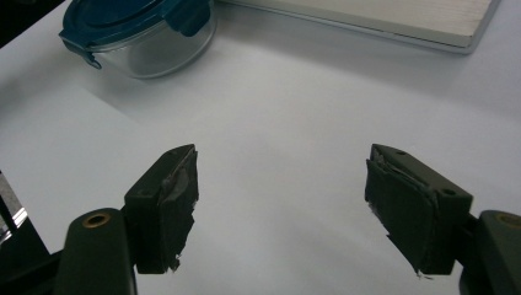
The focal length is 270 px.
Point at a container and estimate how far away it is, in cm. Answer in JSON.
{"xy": [140, 37], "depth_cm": 21.4}
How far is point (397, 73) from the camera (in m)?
0.202
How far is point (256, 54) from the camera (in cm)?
25.4
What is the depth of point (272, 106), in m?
0.219
